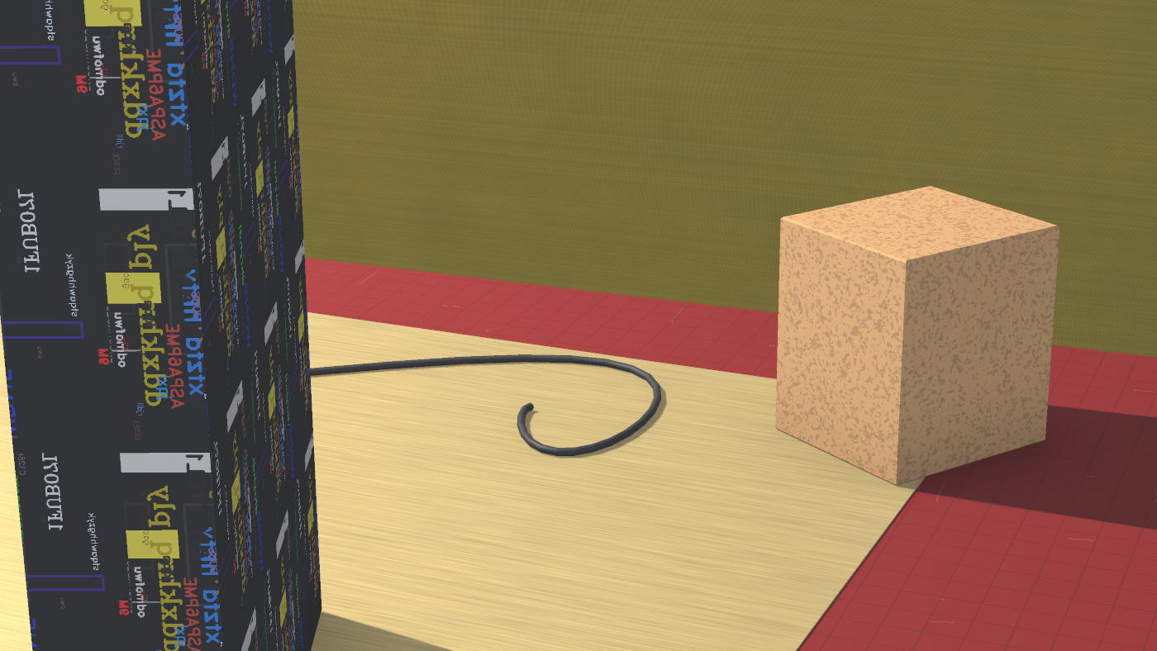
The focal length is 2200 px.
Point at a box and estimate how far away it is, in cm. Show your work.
Location: (915, 331)
Edges: (777, 332), (1051, 339)
Size in the image = sqrt((1051 - 777)^2 + (339 - 332)^2) = 274 px
Physical size: about 11.9 cm
Distance from the camera = focal length * physical size / size in the image = 2200 * 11.9 / 274 = 95.5 cm
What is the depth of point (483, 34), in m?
1.406
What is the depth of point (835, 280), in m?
0.936
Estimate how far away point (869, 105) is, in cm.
132.6
